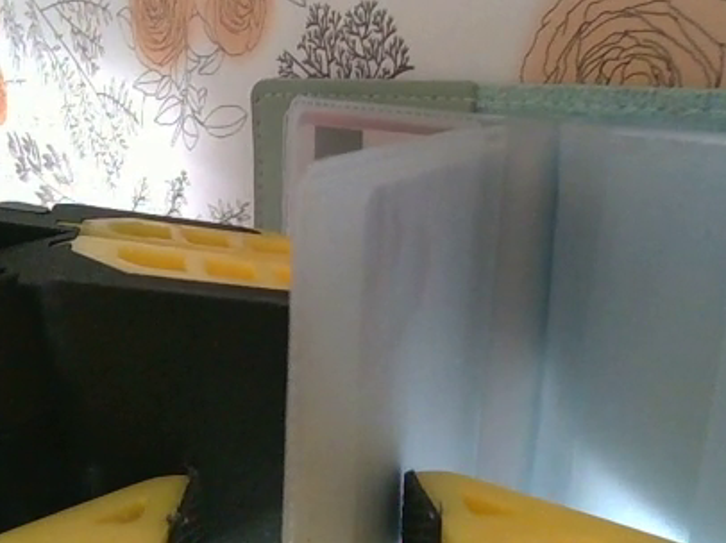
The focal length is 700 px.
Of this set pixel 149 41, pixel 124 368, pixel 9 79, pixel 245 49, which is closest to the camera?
pixel 124 368

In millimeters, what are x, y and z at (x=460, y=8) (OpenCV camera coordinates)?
(17, -47, 123)

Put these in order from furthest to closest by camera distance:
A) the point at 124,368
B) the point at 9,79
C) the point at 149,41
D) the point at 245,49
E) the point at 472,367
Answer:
the point at 9,79
the point at 149,41
the point at 245,49
the point at 472,367
the point at 124,368

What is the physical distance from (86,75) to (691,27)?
211 millimetres

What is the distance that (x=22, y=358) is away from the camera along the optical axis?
0.280 feet

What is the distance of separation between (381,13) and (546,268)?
2.44 inches

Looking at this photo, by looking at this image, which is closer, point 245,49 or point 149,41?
point 245,49

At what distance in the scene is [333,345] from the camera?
0.080m

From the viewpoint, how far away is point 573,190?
107 mm

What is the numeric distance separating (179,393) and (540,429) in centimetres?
5.9

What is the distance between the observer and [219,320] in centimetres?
8.8

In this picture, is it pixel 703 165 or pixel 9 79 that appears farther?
pixel 9 79

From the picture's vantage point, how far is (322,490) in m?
0.084

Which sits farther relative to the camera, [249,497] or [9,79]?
[9,79]

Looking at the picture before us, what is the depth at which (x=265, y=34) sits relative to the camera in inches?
6.49

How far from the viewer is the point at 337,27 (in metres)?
0.146

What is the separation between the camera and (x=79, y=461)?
88 millimetres

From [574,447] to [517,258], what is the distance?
0.031 meters

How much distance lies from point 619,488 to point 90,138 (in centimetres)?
21.5

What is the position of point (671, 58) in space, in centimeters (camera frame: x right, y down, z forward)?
(4.3, -3.0, 10.0)

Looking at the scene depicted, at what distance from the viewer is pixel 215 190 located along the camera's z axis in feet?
0.628

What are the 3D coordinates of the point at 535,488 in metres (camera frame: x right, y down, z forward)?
(0.028, 0.036, 0.119)

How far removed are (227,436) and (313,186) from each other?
38mm
